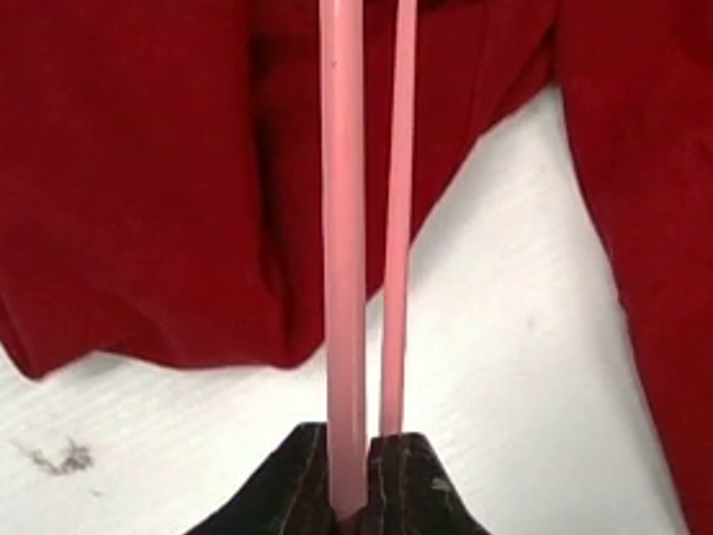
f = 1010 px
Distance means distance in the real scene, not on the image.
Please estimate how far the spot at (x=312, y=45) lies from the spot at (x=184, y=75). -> About 36 millimetres apart.
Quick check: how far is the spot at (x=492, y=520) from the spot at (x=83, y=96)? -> Roughly 177 millimetres.
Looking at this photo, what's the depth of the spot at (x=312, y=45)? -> The depth is 270 millimetres.
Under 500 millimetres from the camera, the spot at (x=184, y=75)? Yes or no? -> yes
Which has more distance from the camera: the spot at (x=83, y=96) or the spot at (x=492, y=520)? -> The spot at (x=492, y=520) is the more distant one.
